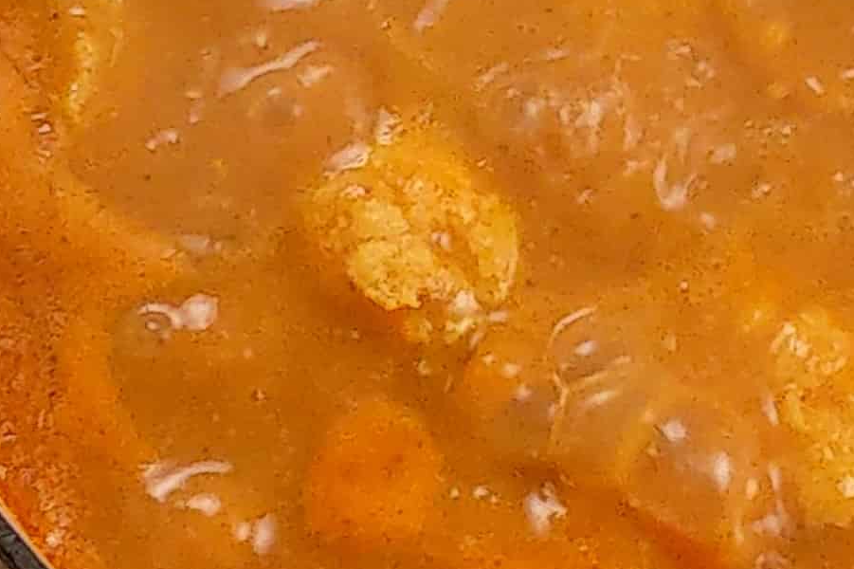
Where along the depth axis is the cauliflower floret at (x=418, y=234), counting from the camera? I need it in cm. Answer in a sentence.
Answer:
Looking through the camera, the cauliflower floret at (x=418, y=234) is about 52.1cm away.
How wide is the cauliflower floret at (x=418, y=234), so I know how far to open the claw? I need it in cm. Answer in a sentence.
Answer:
The true width of the cauliflower floret at (x=418, y=234) is 2.9cm.
